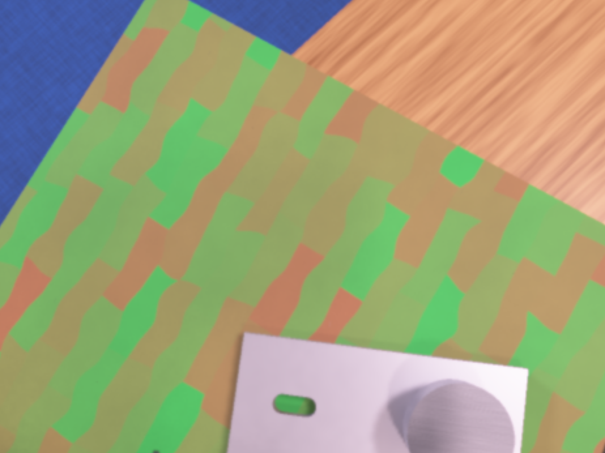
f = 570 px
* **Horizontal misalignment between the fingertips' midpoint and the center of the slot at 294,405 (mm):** 40
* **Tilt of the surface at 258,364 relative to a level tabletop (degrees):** 0
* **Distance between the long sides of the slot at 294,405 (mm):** 11
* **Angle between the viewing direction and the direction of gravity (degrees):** 13
